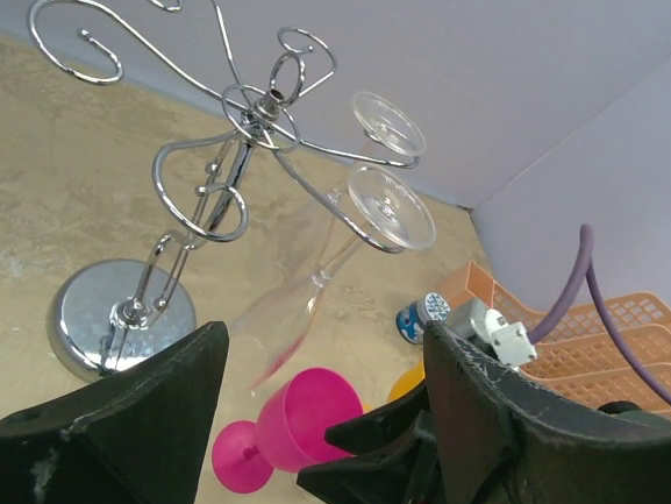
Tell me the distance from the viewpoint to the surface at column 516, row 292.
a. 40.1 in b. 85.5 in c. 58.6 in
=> a. 40.1 in
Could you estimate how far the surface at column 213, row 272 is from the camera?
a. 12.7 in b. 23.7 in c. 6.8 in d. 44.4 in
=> b. 23.7 in
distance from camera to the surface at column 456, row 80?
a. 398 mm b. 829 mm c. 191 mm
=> b. 829 mm
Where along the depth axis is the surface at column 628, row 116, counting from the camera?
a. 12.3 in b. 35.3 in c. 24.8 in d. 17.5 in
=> b. 35.3 in
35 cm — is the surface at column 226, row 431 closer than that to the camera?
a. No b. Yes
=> a. No
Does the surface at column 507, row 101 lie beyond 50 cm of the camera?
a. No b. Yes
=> b. Yes
